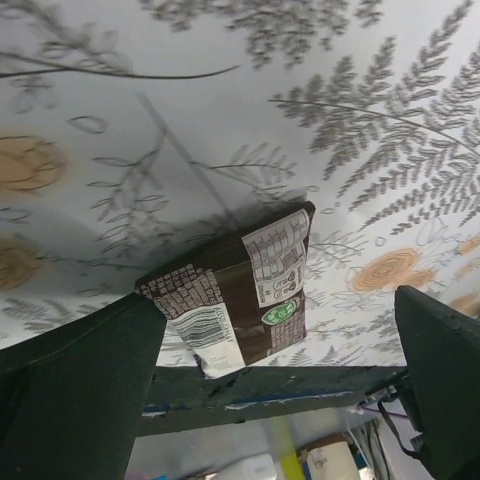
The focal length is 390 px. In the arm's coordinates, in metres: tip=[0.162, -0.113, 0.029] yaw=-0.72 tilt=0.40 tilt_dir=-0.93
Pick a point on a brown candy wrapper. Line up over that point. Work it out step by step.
Brown candy wrapper: at (232, 295)
Spot straight below the gripper: (278, 288)
Offset right in the image ≈ -0.017 m
Offset up in the image ≈ 0.006 m
Image right, in the arm's axes = (cos(yaw), sin(yaw)) = (cos(-0.72), sin(-0.72)) = (0.752, -0.659)
Image up, in the arm's axes = (-sin(yaw), cos(yaw)) = (0.659, 0.752)
Move = offset right * image right + offset up * image up = -0.017 * (0.752, -0.659) + 0.006 * (0.659, 0.752) = (-0.009, 0.016) m
Goal = tip + move = (0.162, -0.113) + (-0.009, 0.016) = (0.153, -0.097) m
Distance to move = sqrt((-0.009)^2 + 0.016^2) = 0.018 m
Lined up before moving (within 0.02 m)? 0.018 < 0.02, so yes
